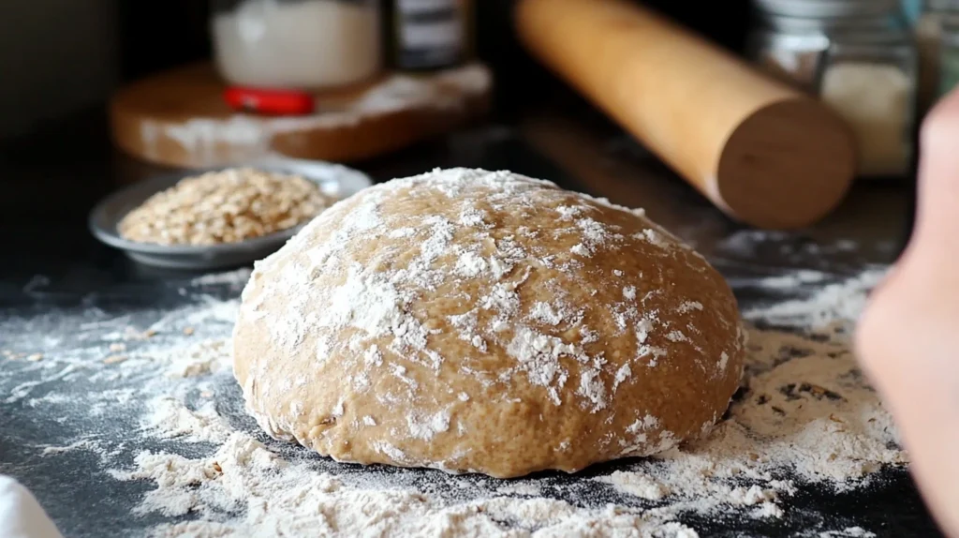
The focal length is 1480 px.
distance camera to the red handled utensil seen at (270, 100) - 0.999 m.
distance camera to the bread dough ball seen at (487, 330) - 0.638 m.
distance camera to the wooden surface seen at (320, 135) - 0.986 m.
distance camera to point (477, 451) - 0.628 m.
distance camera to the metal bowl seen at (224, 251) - 0.821 m.
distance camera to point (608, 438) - 0.633 m.
